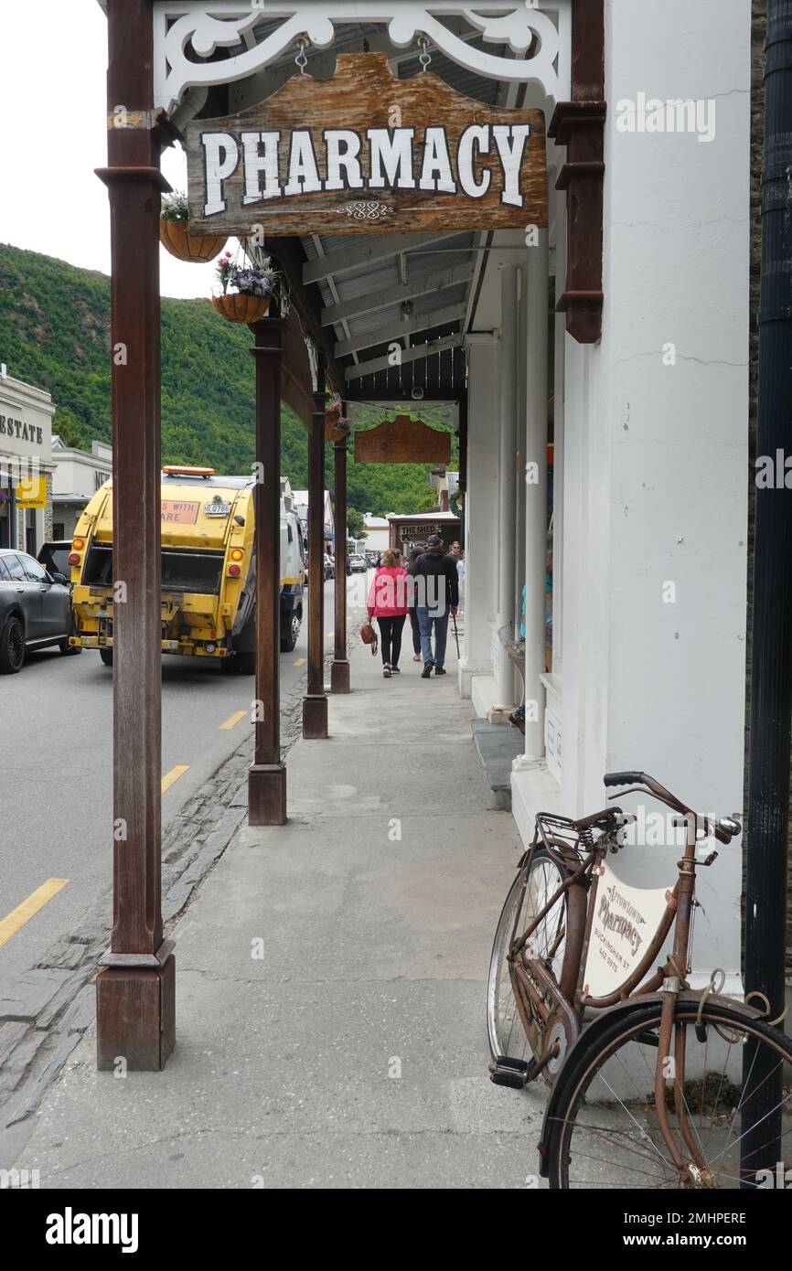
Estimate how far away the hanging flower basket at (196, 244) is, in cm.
456.6
